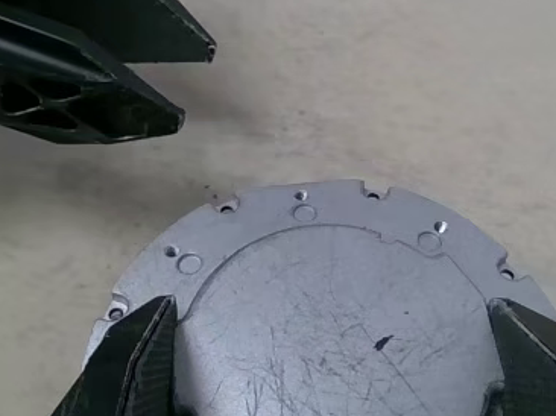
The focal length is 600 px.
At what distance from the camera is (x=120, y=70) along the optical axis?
0.384ft

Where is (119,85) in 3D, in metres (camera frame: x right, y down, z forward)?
(-0.030, -0.023, 0.115)

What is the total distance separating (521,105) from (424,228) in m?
0.10

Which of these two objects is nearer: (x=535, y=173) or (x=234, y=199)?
(x=234, y=199)

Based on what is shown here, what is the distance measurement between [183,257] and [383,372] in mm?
44

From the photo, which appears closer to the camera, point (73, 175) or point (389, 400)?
point (389, 400)

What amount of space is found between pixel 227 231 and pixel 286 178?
59mm

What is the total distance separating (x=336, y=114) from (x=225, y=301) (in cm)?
10.1

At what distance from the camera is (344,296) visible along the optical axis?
10.8cm

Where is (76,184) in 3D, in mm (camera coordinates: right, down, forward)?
(-56, -7, 167)

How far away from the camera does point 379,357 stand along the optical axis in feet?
0.33

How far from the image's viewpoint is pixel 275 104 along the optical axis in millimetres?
195

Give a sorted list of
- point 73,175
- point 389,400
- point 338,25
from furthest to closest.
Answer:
point 338,25 > point 73,175 > point 389,400

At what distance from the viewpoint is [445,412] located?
94 mm

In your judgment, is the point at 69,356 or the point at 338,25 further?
the point at 338,25

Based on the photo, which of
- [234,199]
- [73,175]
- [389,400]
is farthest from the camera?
[73,175]

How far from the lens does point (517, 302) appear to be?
10.9 cm

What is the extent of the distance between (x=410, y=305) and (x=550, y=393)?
0.03 m

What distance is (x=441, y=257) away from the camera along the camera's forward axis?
0.11 metres

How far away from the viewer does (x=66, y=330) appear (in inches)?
5.35

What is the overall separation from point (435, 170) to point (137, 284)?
99 mm

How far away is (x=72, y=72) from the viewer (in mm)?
113

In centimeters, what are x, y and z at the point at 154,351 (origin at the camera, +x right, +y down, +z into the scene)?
(-1.9, 2.2, 8.9)
